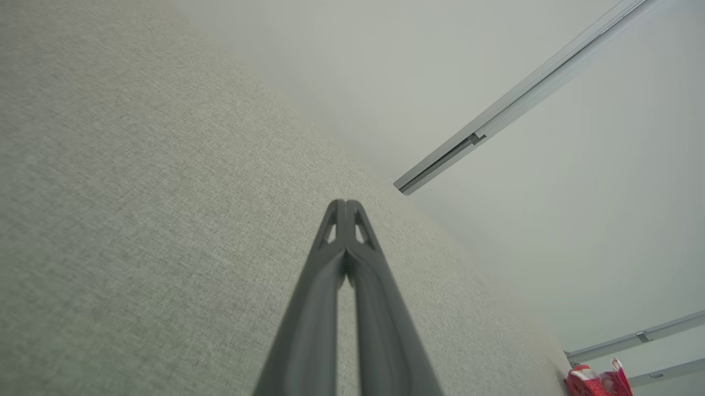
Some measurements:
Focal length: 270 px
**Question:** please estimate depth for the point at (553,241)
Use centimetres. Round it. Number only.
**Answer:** 82

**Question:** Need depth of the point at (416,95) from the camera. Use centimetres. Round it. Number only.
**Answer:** 65

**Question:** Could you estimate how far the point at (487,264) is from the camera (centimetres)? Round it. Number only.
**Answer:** 91

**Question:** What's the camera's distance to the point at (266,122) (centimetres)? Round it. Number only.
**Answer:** 31

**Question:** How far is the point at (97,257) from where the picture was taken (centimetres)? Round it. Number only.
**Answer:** 13

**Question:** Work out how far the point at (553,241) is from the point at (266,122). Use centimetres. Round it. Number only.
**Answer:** 92

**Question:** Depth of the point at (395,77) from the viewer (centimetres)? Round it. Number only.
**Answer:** 64

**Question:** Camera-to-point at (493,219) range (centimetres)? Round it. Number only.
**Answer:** 81

